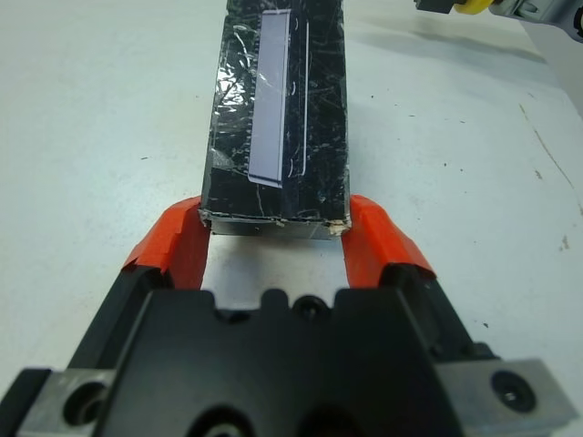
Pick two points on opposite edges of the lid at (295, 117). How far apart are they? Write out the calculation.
True span ≈ 5.6 cm
Edge pixels: (211, 117), (346, 117)
Apparent span = 346 - 211 = 135 px
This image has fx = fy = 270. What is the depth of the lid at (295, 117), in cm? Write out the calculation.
Distance from the camera = focal length × true span / apparent span = 270 × 5.6 / 135 = 11.2 cm
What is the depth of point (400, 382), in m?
0.044
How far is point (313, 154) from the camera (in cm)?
10.9
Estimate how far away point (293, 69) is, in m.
0.118
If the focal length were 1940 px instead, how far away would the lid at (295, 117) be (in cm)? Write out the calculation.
Distance from the camera = focal length × true span / apparent span = 1940 × 5.6 / 135 = 80.5 cm
